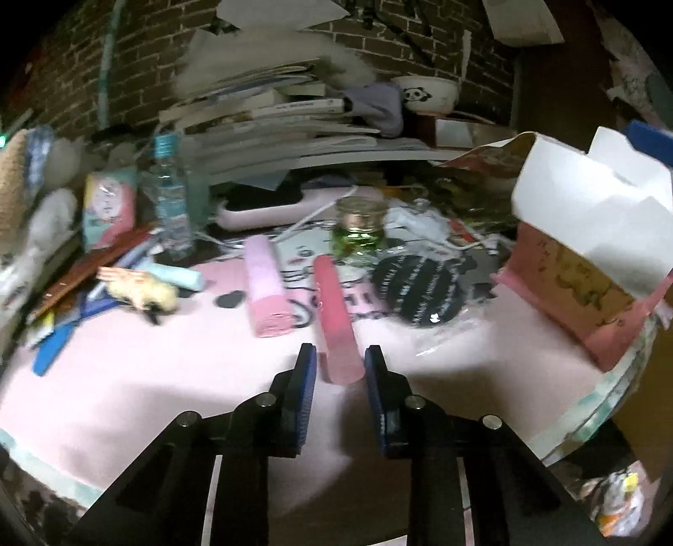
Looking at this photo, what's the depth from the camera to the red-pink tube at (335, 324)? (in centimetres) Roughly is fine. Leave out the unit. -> 14
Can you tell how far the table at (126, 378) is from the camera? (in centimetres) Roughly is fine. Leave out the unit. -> 10
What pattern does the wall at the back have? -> Brick pattern
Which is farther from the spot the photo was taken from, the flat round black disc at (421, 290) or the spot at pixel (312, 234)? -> spot at pixel (312, 234)
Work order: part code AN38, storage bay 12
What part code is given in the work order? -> The part code is AN38.
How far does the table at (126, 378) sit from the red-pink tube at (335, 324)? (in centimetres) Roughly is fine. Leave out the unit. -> 13
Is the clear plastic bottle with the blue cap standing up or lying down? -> Standing up
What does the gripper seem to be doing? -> Picking up a pink tube
